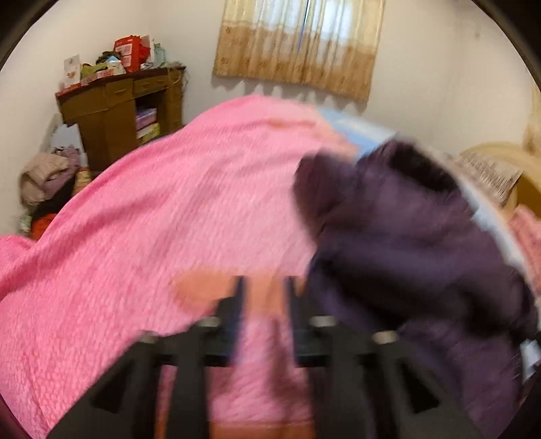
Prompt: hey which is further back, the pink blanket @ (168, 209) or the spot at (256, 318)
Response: The pink blanket @ (168, 209)

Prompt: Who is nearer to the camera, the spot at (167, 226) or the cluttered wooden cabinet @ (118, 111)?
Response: The spot at (167, 226)

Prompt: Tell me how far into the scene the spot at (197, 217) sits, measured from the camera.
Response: 18.7 cm

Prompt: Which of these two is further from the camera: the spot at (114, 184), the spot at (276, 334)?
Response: The spot at (114, 184)

